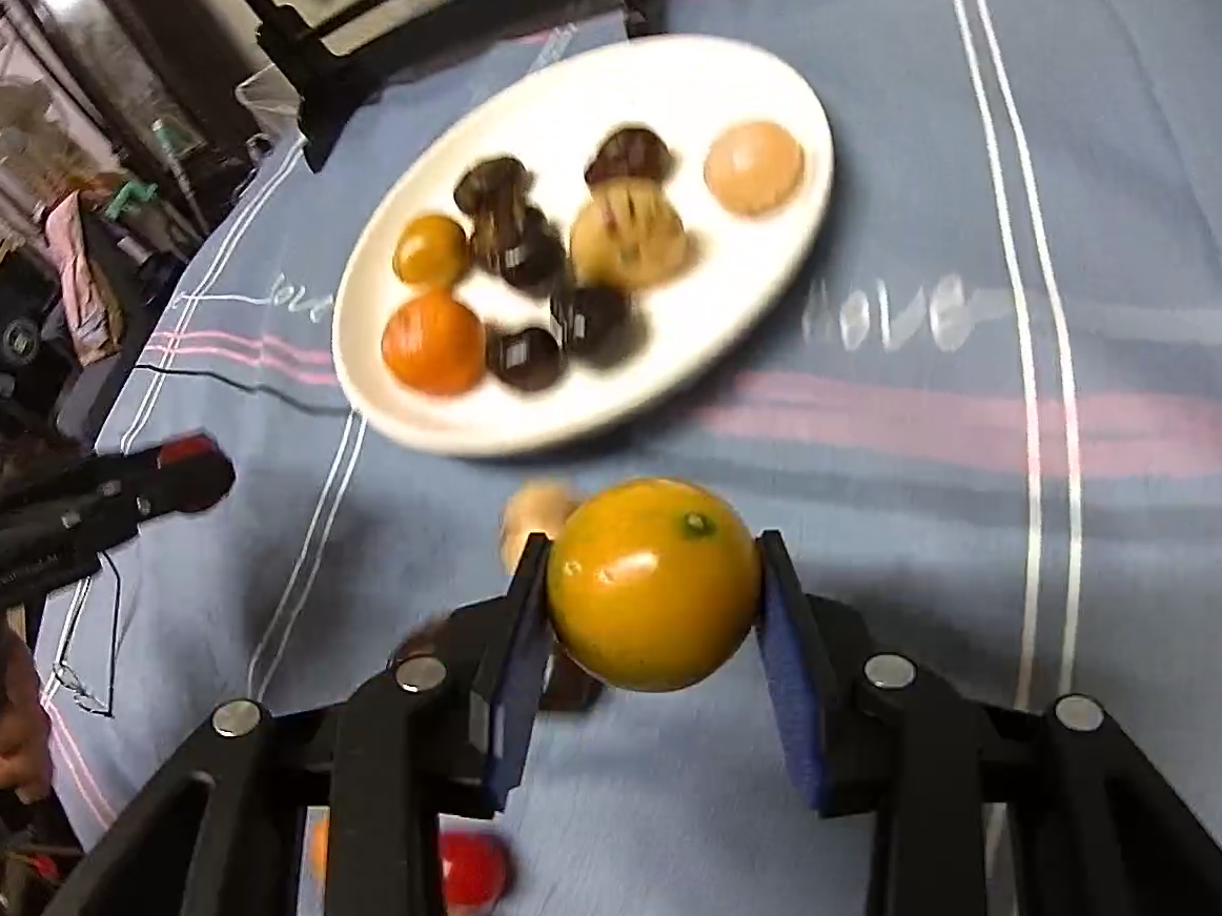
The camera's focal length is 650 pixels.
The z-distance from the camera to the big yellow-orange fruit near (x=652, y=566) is 9.7 centimetres.
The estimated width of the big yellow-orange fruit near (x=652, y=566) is 3.5 centimetres.
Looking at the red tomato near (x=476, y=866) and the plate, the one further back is the plate.
